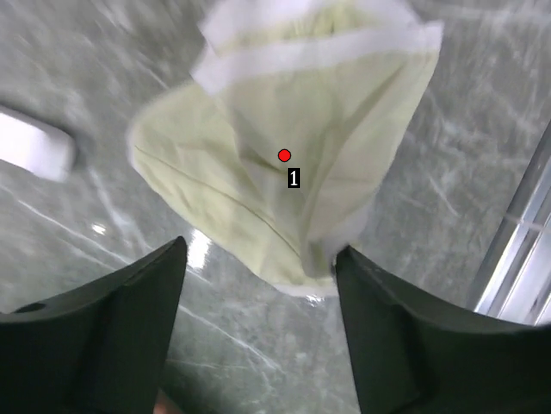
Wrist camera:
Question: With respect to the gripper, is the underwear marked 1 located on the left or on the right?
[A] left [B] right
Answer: B

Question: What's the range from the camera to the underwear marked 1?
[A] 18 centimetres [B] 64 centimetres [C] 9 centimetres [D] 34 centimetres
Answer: A

